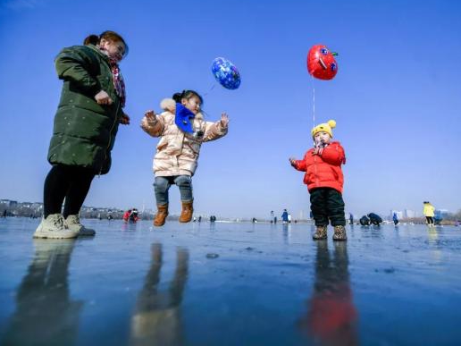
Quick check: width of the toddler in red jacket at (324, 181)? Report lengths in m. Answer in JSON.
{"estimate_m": 0.33}

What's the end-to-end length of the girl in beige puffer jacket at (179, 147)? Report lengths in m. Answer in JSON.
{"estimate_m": 1.15}

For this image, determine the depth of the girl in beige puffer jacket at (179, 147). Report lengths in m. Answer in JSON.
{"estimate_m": 2.65}

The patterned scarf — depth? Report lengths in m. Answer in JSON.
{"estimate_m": 2.31}

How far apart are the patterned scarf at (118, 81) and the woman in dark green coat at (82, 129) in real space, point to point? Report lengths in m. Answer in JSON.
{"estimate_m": 0.48}

